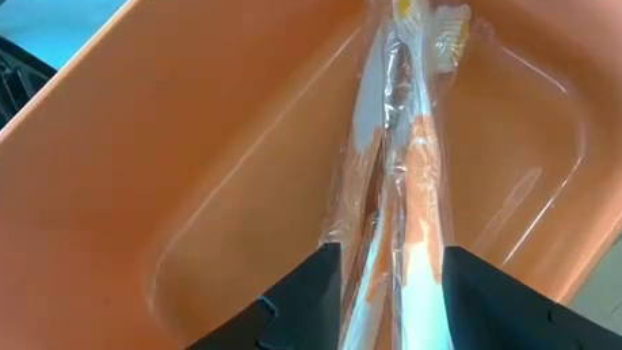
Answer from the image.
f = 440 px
**Tell me the distance from the viewpoint to the orange plastic bin located at (121,193). (Unit: centimeters) Round it. Spell it out.**
fifteen centimetres

**i need the depth for the spot at (336,42)
(Unit: centimeters) Round it. Spell it out.**
nineteen centimetres

**What's the distance from my viewpoint to the spot at (187,324), in centimeters? Round it. Spell it out.**
seventeen centimetres

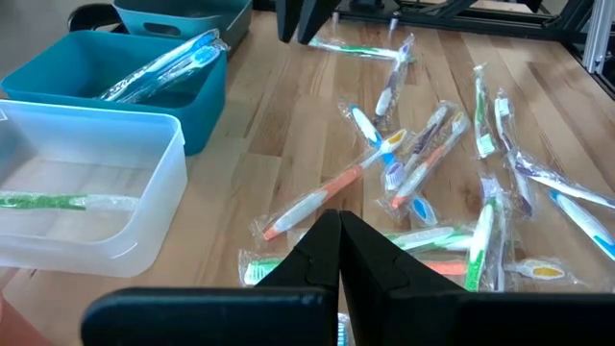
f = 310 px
**Tell me the distance from the viewpoint to the green toothbrush located at (58,201). (Unit: centimeters) Round it. Spell it out.**
twenty-five centimetres

**i need the depth for the spot at (381,294)
(Unit: centimeters) Round it. Spell it out.**
six centimetres

**What's the distance from my viewpoint to the spot at (600,284), in centimeters? Round it. Spell it out.**
twenty-six centimetres

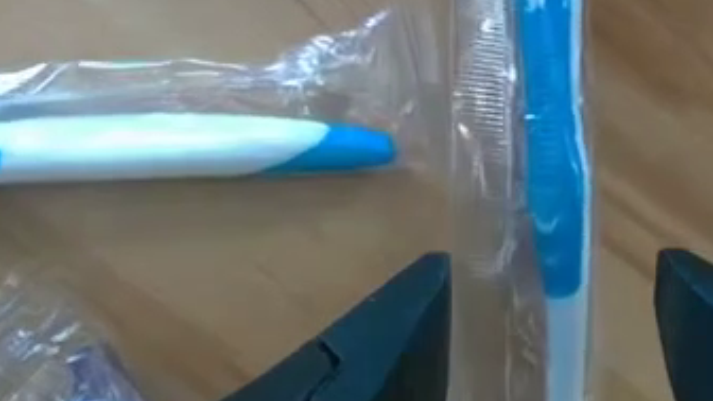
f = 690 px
**Tell me the distance from the viewpoint to the white brush located at (126,151). (Unit: centimeters) Round it. Spell it out.**
twelve centimetres

**i need the depth for the spot at (495,283)
(Unit: centimeters) Round it. Spell it out.**
twelve centimetres

**What's the distance from my viewpoint to the spot at (688,298), in centimeters? Round it. Spell it out.**
eight centimetres

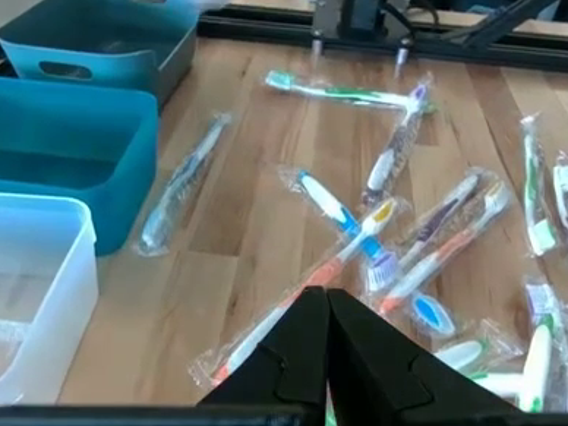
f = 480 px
**Tell me the distance from the viewpoint to the spot at (561,68). (Unit: centimeters) Round it. Spell it out.**
sixty-two centimetres

**i need the depth for the spot at (281,71)
(Unit: centimeters) Round it. Spell it out.**
fifty-eight centimetres

**What's the distance from my viewpoint to the spot at (182,417), in centimeters? Round it. Spell it out.**
three centimetres

